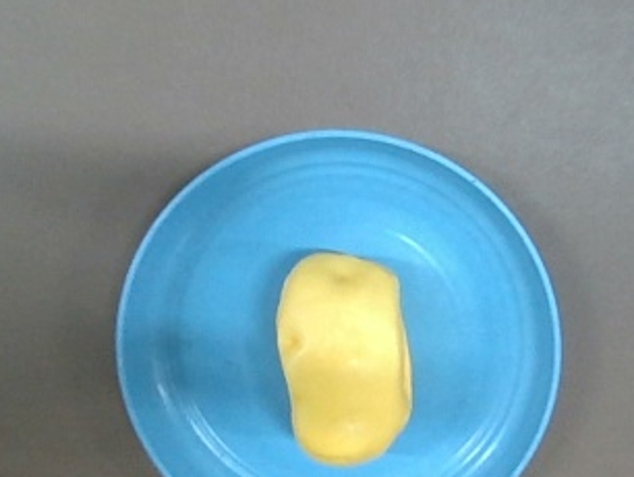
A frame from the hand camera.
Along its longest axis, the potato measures 0.086 metres.
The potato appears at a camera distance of 0.316 metres.
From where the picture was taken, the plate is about 0.365 metres away.
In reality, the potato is 0.052 metres wide.
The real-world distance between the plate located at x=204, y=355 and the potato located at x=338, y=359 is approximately 0.081 metres.
